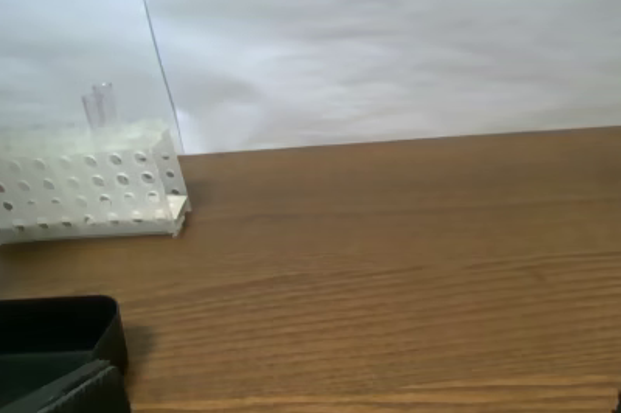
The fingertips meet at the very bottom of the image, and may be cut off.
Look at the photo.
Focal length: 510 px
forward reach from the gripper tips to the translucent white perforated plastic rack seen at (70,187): 336 millimeters
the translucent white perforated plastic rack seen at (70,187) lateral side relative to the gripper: left
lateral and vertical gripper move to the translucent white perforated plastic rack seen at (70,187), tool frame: 271 millimeters to the left / 98 millimeters down
